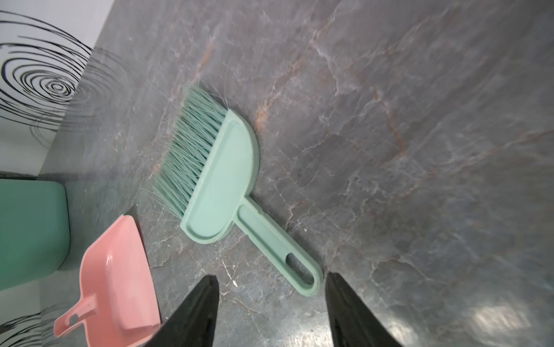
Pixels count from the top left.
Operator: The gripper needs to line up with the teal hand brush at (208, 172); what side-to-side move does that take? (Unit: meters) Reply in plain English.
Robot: Taken left-right from the claw, the teal hand brush at (208, 172) is located 0.057 meters to the left.
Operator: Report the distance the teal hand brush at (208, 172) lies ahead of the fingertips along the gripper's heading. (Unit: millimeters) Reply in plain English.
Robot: Counting only the direction the gripper points, the teal hand brush at (208, 172) is ahead of the jaw tips by 104 millimeters.
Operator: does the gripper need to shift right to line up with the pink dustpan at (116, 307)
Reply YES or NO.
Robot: NO
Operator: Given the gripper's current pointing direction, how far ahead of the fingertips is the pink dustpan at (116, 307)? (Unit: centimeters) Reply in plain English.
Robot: The axial distance from the jaws to the pink dustpan at (116, 307) is 10.9 centimeters.
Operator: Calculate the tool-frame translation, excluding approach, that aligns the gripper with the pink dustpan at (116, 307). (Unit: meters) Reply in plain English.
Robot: The alignment correction needed for the pink dustpan at (116, 307) in the gripper's frame is 0.222 meters to the left and 0.203 meters down.
